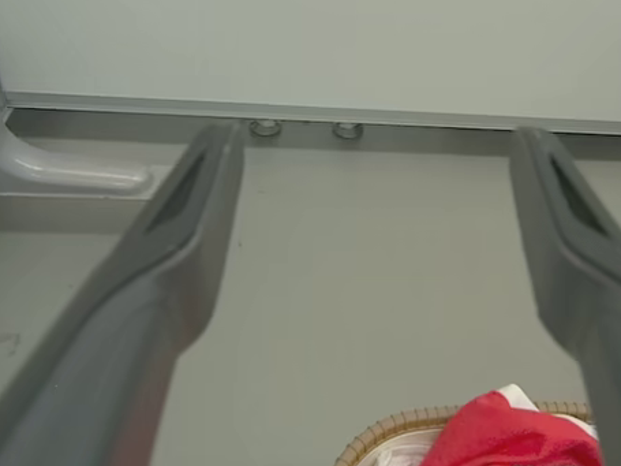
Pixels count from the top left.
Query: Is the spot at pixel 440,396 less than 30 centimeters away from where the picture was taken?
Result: No.
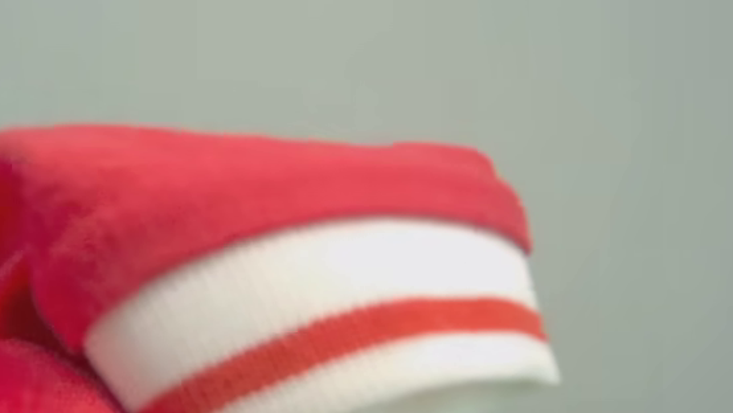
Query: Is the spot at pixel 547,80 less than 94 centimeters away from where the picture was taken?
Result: Yes.
